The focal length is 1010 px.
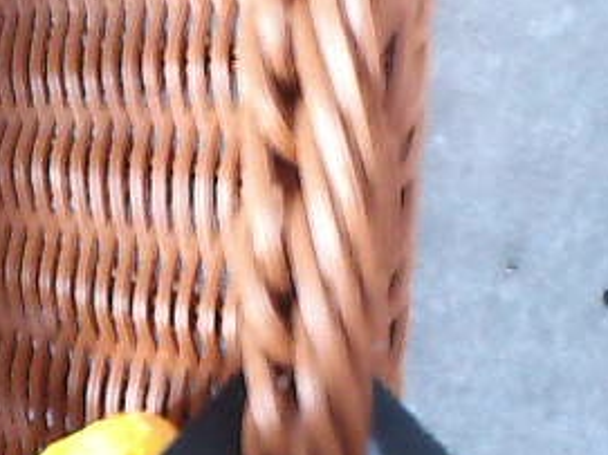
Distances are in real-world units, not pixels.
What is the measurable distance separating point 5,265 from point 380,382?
0.397 feet

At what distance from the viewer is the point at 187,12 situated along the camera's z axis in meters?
0.18

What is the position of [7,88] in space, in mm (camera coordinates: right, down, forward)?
(-62, -29, 213)

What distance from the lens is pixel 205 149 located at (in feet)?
0.59

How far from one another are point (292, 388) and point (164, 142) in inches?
3.59

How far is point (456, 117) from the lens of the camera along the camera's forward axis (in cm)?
26.3

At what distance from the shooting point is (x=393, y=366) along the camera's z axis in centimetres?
12.3

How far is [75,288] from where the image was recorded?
0.20m

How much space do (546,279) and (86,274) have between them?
11.4 cm

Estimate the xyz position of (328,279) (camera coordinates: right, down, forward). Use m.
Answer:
(0.002, 0.005, 0.101)

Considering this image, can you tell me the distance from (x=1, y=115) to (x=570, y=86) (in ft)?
0.45

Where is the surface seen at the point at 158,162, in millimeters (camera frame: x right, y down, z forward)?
(-27, -12, 187)

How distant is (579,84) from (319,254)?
0.17 metres

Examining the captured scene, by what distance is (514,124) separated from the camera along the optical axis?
256mm

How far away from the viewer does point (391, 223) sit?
4.52 inches

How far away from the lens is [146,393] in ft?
0.61

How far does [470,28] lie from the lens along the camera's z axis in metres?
0.26
